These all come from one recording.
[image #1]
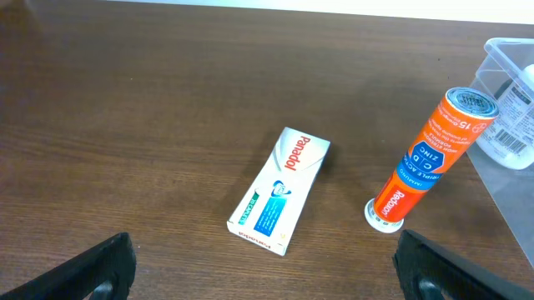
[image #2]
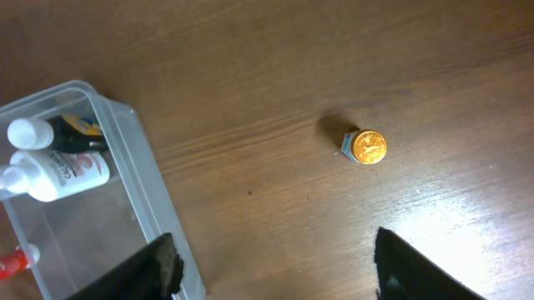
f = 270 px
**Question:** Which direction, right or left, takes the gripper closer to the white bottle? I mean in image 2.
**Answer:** left

